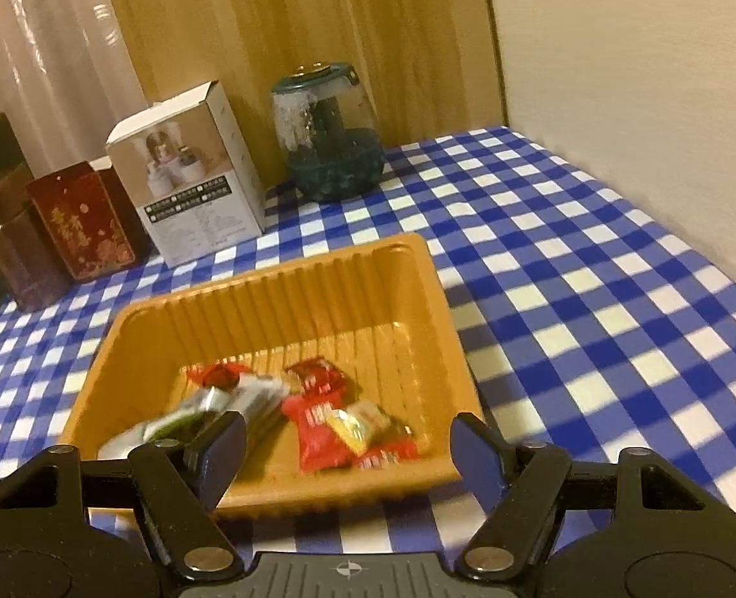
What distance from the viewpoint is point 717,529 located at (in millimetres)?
54

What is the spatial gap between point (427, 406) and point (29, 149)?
5.337 feet

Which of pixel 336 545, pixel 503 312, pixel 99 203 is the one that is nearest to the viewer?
pixel 336 545

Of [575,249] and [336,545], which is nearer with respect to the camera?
[336,545]

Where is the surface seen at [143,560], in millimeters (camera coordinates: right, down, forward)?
(-30, 35, 52)

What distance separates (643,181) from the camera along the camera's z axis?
0.428m

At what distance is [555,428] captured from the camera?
279mm

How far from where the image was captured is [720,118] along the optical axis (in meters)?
0.290

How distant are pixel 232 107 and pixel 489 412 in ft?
1.719

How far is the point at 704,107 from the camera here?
0.994 ft

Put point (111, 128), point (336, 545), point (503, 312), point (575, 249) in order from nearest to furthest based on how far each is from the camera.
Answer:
1. point (336, 545)
2. point (503, 312)
3. point (575, 249)
4. point (111, 128)

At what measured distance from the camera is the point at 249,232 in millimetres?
567

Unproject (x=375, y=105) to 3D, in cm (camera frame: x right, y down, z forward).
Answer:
(1.2, -27.9, 65.0)

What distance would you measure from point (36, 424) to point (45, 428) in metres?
0.019

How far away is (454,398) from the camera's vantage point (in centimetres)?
23.8

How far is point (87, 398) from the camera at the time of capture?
0.303 m

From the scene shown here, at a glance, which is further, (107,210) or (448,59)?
(448,59)

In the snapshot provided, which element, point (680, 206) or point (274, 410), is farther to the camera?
point (680, 206)

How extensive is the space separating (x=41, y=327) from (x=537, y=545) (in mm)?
652

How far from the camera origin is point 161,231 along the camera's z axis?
544mm

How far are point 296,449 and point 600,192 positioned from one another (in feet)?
1.361

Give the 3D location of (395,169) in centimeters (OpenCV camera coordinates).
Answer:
(3.9, -17.6, 63.6)

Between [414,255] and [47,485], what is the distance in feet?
0.993
